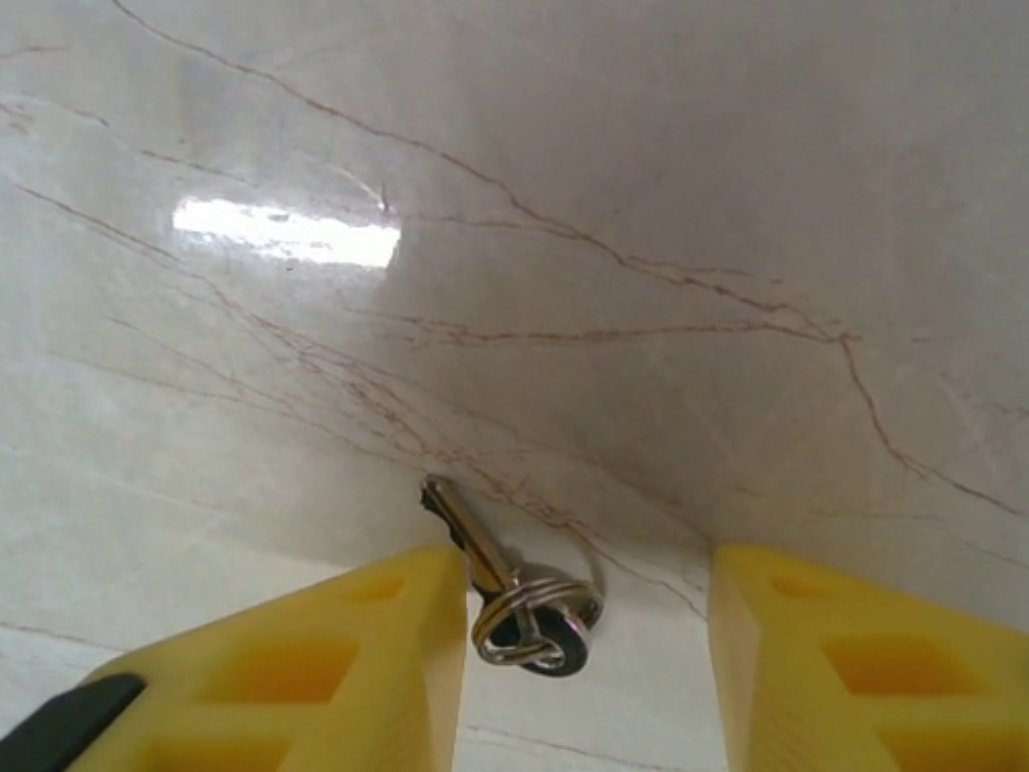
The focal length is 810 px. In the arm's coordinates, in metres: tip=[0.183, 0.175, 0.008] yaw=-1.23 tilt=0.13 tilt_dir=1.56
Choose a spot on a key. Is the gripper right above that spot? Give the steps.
Key: pixel (473, 533)
Going straight down, the gripper lands at: (585, 580)
Offset right in the picture ≈ -0.014 m
Offset up in the picture ≈ 0.006 m
Picture right, in the arm's axes = (cos(yaw), sin(yaw)) = (cos(-1.23), sin(-1.23)) = (0.334, -0.942)
Picture up, in the arm's axes = (-sin(yaw), cos(yaw)) = (0.942, 0.334)
Move = offset right · picture right + offset up · picture up = -0.014 · (0.334, -0.942) + 0.006 · (0.942, 0.334) = (0.001, 0.015) m
Goal = tip + move = (0.183, 0.175) + (0.001, 0.015) = (0.184, 0.190) m
Distance to move = √(0.001² + 0.015²) = 0.015 m
Lined up (within 0.02 m)? 0.015 < 0.02, so yes
